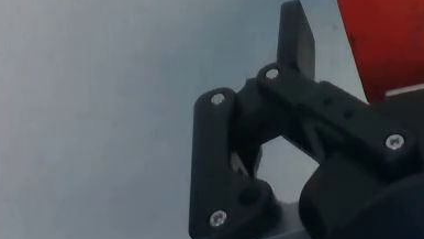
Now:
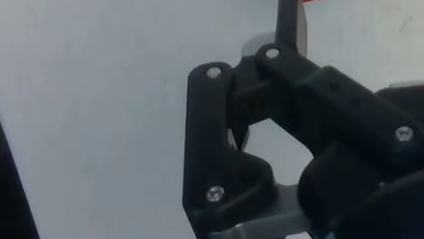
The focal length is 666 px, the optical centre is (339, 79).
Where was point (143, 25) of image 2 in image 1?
[131, 69]
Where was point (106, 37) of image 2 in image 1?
[81, 80]
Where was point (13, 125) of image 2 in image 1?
out of view
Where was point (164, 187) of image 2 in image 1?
out of view
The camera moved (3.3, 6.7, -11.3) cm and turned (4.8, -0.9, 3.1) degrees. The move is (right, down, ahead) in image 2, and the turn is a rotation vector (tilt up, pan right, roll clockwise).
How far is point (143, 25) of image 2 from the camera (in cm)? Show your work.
Match in image 1: (131, 69)
Lens distortion: small
Corrected for the turn = (131, 69) rotated by (-4.8, 0.9, -3.1) degrees = (143, 136)
Disparity in y = 136 - 25 = 111 px
Pixels from centre = 136 - 79 = 57 px
Depth = (focal length * move down - pixels from centre * move ahead) / disparity = (666 * 6.7 - 57 * (-11.3)) / 111 = (4462.2 - (-644.1)) / 111 = 5106.3 / 111 = 46.0 cm
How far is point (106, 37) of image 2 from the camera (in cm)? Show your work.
Match in image 1: (81, 80)
Lens distortion: small
Corrected for the turn = (81, 80) rotated by (-4.8, 0.9, -3.1) degrees = (94, 149)
Disparity in y = 149 - 37 = 112 px
Pixels from centre = 149 - 79 = 70 px
Depth = (focal length * move down - pixels from centre * move ahead) / disparity = (666 * 6.7 - 70 * (-11.3)) / 112 = (4462.2 - (-791)) / 112 = 5253.2 / 112 = 46.9 cm
